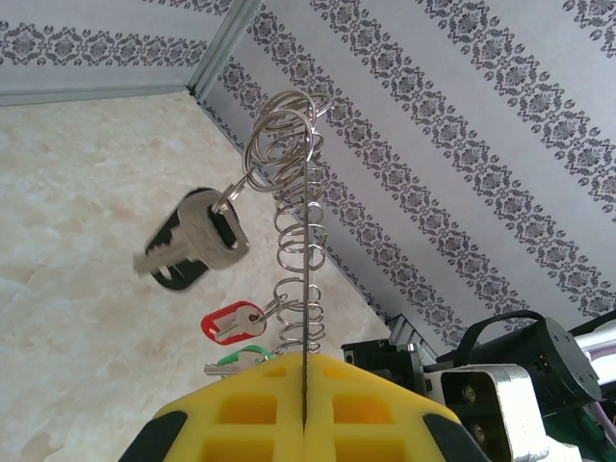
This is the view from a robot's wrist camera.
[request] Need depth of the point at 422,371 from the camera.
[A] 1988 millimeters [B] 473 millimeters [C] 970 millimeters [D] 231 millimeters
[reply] [D] 231 millimeters
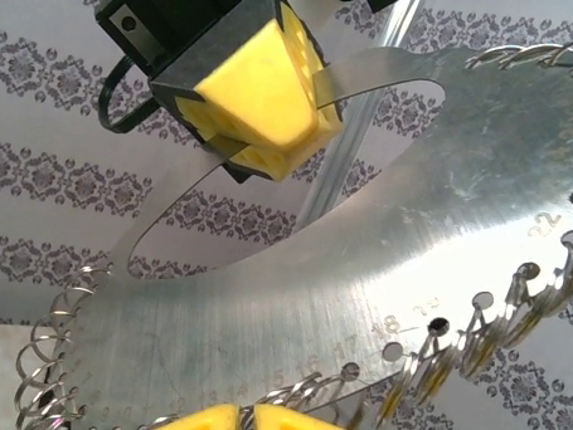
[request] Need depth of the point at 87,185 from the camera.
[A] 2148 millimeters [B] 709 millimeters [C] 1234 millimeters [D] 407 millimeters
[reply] [B] 709 millimeters
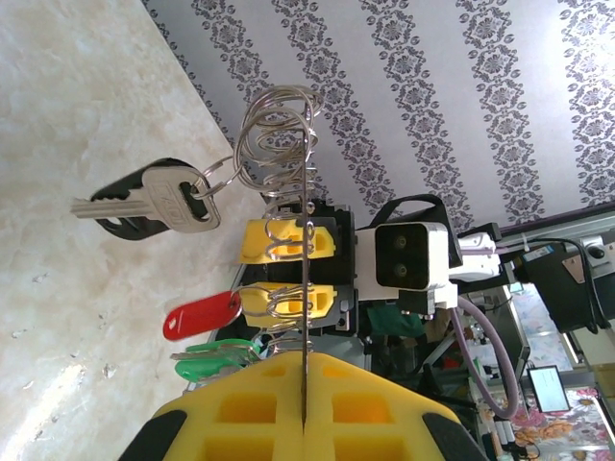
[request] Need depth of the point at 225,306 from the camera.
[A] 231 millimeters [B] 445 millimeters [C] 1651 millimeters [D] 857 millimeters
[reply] [A] 231 millimeters
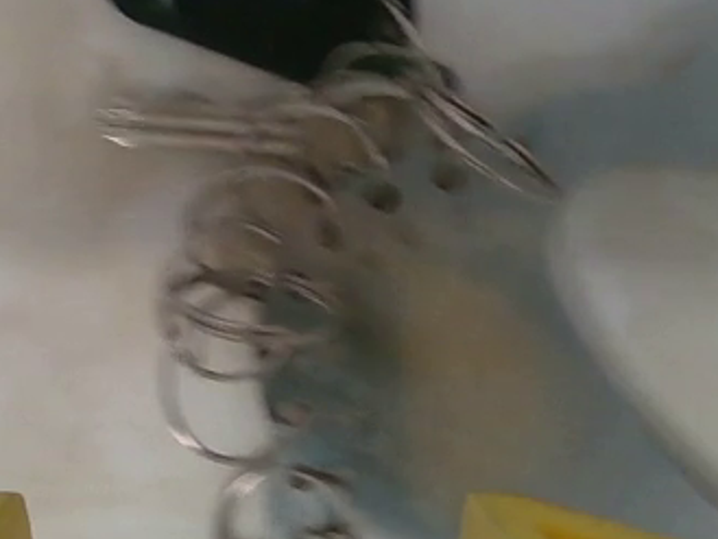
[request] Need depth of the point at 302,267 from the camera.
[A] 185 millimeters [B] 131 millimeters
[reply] [B] 131 millimeters
